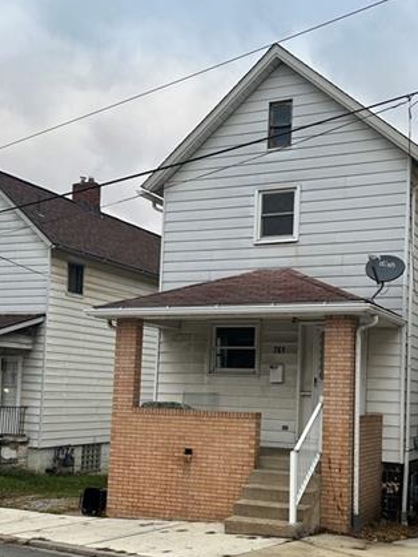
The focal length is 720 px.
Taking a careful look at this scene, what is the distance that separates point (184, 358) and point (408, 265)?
476 cm

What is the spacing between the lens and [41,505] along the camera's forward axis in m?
14.0

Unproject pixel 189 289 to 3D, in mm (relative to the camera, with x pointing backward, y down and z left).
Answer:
(-13560, 208, 350)

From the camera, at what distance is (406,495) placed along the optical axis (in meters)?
12.1

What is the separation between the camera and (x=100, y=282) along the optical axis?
72.2 ft

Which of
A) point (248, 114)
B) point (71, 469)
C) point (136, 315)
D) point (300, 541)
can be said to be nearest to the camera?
point (300, 541)

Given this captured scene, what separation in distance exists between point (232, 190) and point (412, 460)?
6368 mm

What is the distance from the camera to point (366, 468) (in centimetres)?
1133

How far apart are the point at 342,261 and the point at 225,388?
10.9 feet

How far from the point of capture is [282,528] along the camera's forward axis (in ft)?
32.3

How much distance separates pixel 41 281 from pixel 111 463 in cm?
885

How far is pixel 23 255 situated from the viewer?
20679 mm

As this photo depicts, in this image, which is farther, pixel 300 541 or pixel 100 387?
pixel 100 387

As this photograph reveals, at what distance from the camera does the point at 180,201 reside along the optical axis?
1538 centimetres

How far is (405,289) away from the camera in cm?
1272

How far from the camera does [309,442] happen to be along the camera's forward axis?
1079 centimetres

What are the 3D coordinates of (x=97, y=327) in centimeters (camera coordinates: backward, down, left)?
(-2209, 151, 333)

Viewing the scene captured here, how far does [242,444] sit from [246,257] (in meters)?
4.35

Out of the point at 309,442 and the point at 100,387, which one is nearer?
the point at 309,442

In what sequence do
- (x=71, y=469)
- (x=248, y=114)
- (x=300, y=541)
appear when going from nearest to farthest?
(x=300, y=541) → (x=248, y=114) → (x=71, y=469)

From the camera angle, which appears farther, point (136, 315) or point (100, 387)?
point (100, 387)

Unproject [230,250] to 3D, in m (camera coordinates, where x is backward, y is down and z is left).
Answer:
(-14.56, -0.55, -0.45)

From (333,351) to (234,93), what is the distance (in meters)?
6.27
